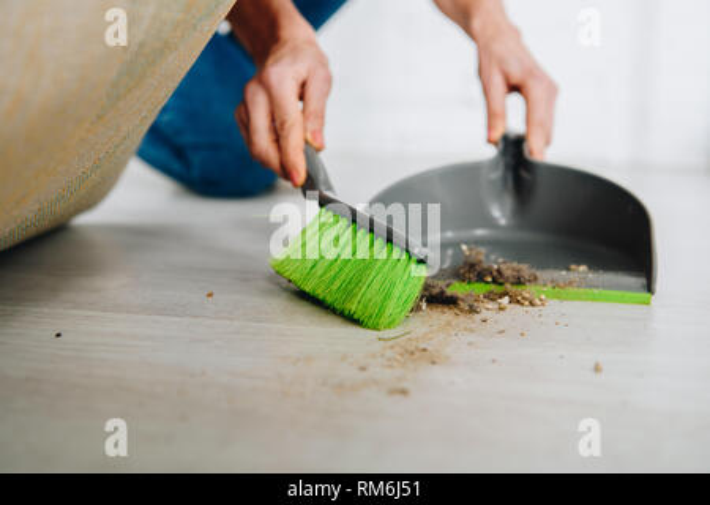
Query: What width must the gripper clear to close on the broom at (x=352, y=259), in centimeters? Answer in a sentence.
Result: The span of the broom at (x=352, y=259) from edge to edge is 7.1 centimeters.
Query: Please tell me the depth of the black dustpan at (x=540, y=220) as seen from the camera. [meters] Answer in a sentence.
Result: From the lens, the black dustpan at (x=540, y=220) is about 0.899 meters away.
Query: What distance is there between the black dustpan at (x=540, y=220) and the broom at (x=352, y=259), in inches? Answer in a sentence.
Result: The direct distance between the black dustpan at (x=540, y=220) and the broom at (x=352, y=259) works out to 9.3 inches.
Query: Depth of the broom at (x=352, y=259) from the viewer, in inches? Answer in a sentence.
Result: From where the picture was taken, the broom at (x=352, y=259) is about 28.7 inches away.
